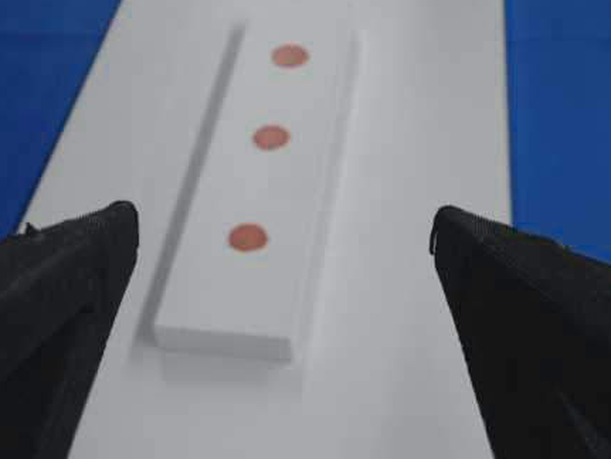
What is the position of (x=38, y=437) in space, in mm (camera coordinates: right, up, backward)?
(-38, -30, -128)

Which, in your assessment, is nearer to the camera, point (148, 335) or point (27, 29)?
point (148, 335)

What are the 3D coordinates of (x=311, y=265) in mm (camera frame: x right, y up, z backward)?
(2, -15, -370)

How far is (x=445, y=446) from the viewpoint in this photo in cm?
32.6

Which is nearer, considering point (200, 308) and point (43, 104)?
point (200, 308)

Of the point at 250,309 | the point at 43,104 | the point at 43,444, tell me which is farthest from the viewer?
the point at 43,104

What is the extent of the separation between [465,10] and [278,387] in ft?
0.850

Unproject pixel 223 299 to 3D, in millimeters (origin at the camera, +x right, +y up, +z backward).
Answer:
(-32, -27, -351)

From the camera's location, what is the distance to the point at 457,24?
19.39 inches

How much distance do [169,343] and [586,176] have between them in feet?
0.670

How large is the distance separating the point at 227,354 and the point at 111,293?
203mm

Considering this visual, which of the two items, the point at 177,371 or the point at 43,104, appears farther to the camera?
the point at 43,104

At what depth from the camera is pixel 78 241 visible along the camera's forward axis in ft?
0.444

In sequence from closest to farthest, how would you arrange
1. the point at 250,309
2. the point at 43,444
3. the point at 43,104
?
the point at 43,444
the point at 250,309
the point at 43,104

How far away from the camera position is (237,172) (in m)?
0.398

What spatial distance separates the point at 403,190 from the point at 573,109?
4.07 inches

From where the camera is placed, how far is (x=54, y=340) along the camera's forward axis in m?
0.140

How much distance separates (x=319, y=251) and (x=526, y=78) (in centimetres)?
16.0

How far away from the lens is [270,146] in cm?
40.8

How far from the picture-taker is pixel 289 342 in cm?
33.9

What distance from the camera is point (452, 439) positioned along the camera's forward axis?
12.89 inches

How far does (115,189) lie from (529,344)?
0.327m

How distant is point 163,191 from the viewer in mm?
418
